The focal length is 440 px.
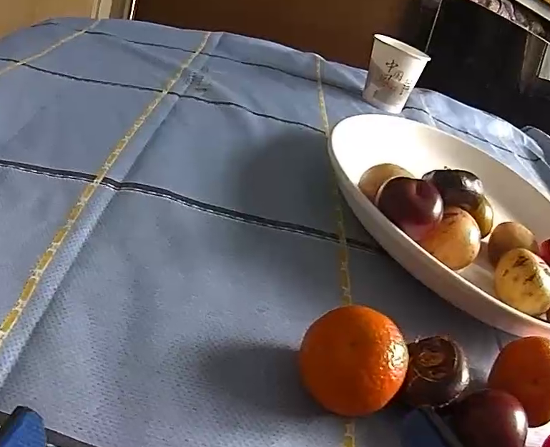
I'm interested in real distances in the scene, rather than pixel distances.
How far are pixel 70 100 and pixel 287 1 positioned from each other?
1061mm

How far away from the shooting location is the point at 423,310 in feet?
0.818

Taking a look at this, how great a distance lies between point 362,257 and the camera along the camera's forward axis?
27.0 cm

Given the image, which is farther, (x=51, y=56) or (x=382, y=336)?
(x=51, y=56)

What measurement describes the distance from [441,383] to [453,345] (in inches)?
0.91

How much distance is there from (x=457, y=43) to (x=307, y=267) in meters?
1.220

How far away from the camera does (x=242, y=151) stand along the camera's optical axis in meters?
0.338

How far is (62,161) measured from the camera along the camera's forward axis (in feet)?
0.884

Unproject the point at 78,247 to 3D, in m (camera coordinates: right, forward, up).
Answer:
(-0.103, 0.215, -0.010)

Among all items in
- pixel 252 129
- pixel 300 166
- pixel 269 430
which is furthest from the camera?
pixel 252 129

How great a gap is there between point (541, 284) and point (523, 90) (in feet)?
4.205

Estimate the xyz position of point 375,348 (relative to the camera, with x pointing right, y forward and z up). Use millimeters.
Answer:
(41, 165, -48)

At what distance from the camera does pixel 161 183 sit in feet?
0.910

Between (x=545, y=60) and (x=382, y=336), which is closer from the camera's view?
(x=382, y=336)

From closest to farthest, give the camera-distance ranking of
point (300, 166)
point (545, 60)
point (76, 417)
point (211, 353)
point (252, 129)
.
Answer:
point (76, 417)
point (211, 353)
point (300, 166)
point (252, 129)
point (545, 60)

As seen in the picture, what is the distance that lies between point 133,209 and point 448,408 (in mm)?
201

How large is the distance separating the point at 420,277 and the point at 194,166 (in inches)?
6.56

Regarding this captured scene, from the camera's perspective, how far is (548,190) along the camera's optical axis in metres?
0.521

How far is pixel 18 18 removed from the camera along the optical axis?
1.079 meters

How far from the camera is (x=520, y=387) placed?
182mm

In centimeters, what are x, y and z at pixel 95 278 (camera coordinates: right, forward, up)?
(-8.8, 20.2, -2.6)

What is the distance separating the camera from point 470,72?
4.003 feet

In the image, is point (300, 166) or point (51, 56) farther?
point (51, 56)
